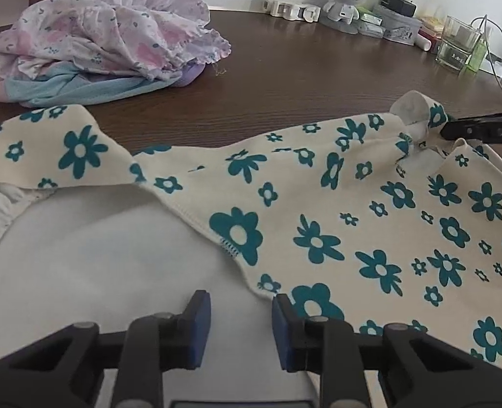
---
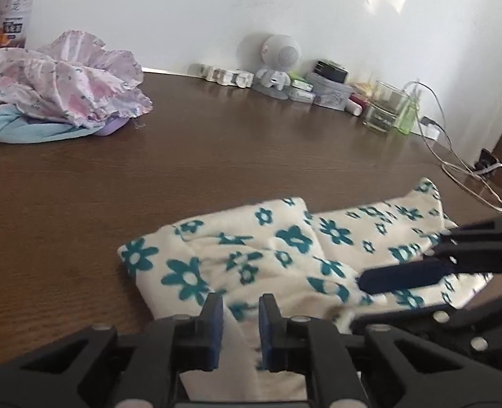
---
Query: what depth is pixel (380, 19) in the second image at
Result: 82.8 cm
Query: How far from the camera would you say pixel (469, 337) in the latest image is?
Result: 13.9 cm
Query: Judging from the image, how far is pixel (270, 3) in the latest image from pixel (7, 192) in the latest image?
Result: 64.9 cm
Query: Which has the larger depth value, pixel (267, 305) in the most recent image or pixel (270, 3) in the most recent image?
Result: Pixel (270, 3) in the most recent image
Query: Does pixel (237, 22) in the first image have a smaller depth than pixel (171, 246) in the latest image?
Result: No
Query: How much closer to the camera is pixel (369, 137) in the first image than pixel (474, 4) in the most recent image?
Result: 67.4 cm
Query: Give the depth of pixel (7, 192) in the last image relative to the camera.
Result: 24.5 cm
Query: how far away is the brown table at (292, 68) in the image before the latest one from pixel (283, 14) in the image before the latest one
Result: 26.1 cm
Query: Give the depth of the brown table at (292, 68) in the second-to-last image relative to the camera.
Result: 42.3 cm
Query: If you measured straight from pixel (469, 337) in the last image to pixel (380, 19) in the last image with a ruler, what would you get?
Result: 91.1 cm
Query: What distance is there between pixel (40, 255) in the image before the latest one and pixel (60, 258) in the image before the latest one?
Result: 1.2 cm
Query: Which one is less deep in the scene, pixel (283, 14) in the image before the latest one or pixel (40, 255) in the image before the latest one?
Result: Pixel (40, 255) in the image before the latest one
